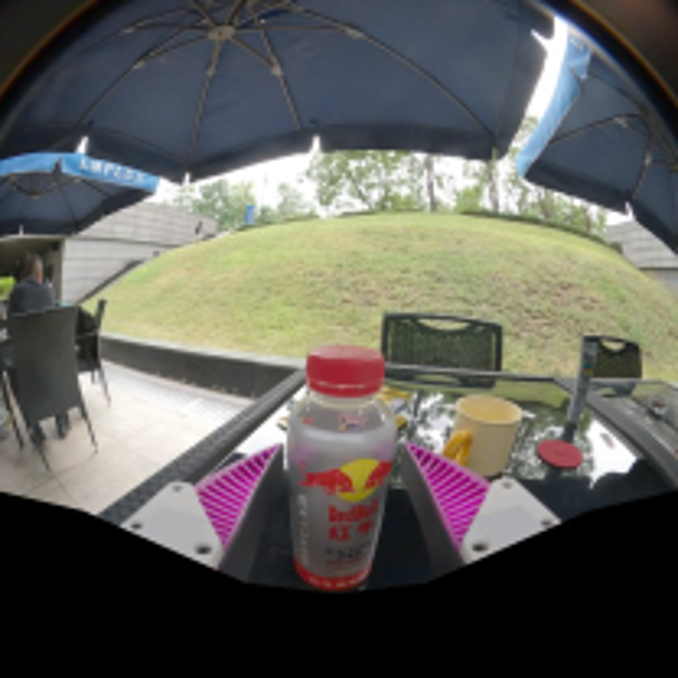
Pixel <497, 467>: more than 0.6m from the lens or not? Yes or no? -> No
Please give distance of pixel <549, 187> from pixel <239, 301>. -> 3.8m
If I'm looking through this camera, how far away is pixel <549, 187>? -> Roughly 1.3m.
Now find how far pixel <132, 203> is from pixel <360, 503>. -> Roughly 3.1m in a straight line.
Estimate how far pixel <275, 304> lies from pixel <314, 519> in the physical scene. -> Best guess: 3.6m.
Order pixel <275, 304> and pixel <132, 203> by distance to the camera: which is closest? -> Closer: pixel <132, 203>
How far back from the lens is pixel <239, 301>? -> Depth: 3.8m.
